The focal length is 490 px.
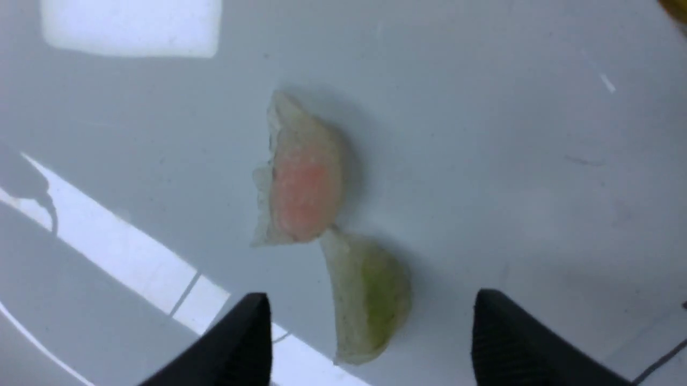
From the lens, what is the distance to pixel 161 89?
150 millimetres

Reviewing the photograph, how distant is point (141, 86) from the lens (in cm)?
15.1

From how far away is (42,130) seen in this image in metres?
0.158

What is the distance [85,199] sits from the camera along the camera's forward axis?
16.7 cm

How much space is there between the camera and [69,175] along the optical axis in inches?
6.45

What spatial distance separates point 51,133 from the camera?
15.8 centimetres

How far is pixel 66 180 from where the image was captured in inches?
6.49

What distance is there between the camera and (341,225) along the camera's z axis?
0.536 feet

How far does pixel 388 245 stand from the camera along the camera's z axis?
164mm

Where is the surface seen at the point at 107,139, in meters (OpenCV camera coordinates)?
(-0.076, -0.019, 0.158)
